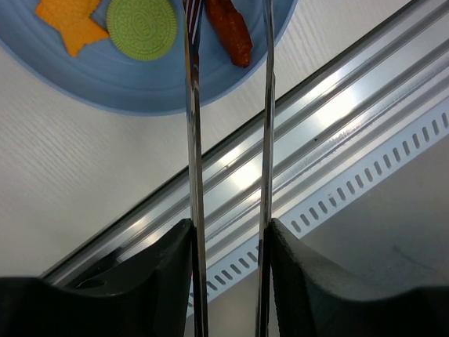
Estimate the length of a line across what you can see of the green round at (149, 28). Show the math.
Real size ≈ 4.4 cm
Endpoints: (107, 28), (177, 28)
Apparent size = 177 − 107 = 70 px
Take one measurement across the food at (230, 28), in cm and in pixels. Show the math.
Real size ≈ 1.9 cm
Endpoints: (218, 35), (243, 22)
Apparent size = √((243 − 218)² + (35 − 22)²) = 28 px
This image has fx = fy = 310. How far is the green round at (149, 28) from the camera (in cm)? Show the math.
Depth = focal length × real size / apparent size = 310 × 4.4 / 70 = 19.5 cm
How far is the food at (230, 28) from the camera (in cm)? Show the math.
Depth = focal length × real size / apparent size = 310 × 1.9 / 28 = 21.0 cm
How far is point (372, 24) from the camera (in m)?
0.239
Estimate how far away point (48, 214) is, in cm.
25.2
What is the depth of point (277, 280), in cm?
12.1
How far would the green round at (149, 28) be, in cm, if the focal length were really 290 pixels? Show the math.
Depth = focal length × real size / apparent size = 290 × 4.4 / 70 = 18.2 cm
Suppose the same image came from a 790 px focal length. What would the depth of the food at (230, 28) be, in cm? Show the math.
Depth = focal length × real size / apparent size = 790 × 1.9 / 28 = 53.6 cm
